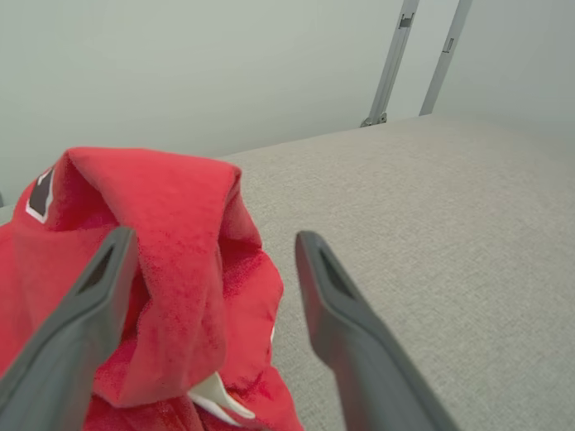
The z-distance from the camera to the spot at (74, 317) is 7 centimetres.
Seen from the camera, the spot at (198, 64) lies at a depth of 74 centimetres.
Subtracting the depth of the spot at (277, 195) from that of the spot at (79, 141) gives 21 centimetres.
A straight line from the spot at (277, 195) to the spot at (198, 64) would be 43 centimetres long.
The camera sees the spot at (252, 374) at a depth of 19 centimetres.
